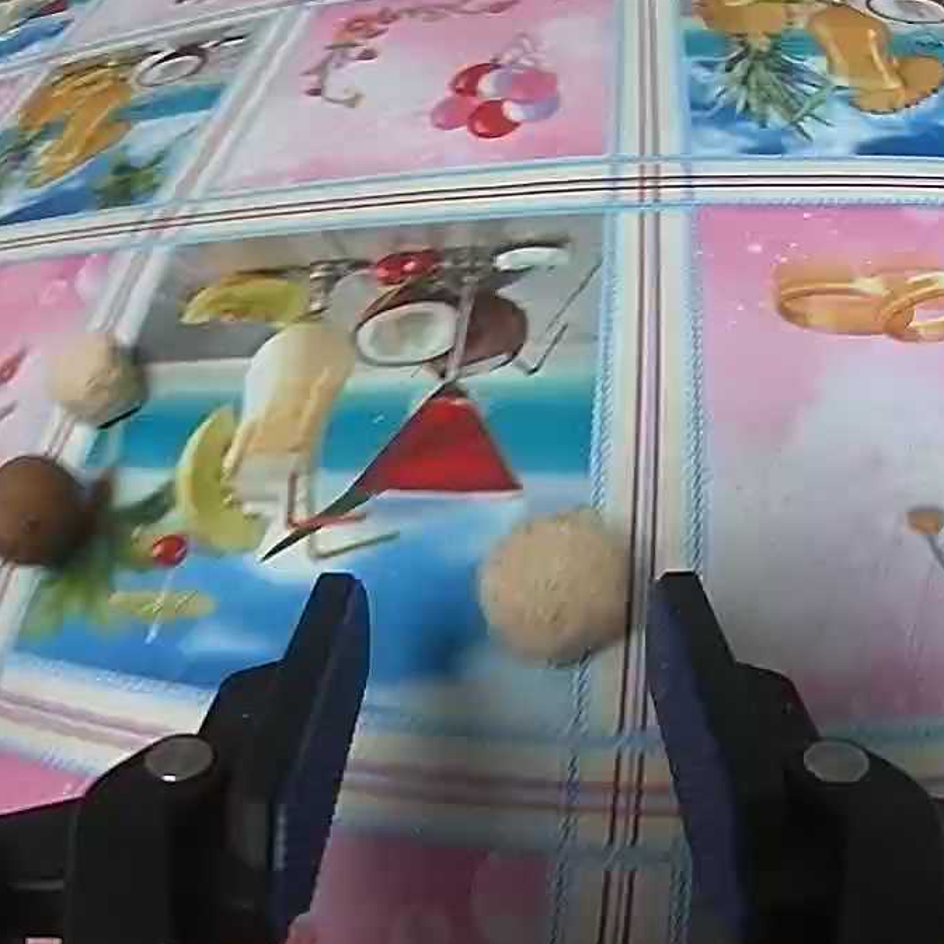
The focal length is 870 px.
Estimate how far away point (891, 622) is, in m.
0.14
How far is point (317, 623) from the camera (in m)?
0.11
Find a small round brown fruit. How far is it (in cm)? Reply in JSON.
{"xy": [32, 505], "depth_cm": 16.5}
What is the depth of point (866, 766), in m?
0.07
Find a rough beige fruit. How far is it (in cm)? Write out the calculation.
Pixel: (554, 581)
Opposite edges: (481, 604), (626, 574)
Size in pixels = √((626 − 481)² + (604 − 574)²) = 148 px
True size ≈ 2.4 cm
Depth = focal length × true size ÷ size in pixels = 870 × 2.4 ÷ 148 = 14.1 cm
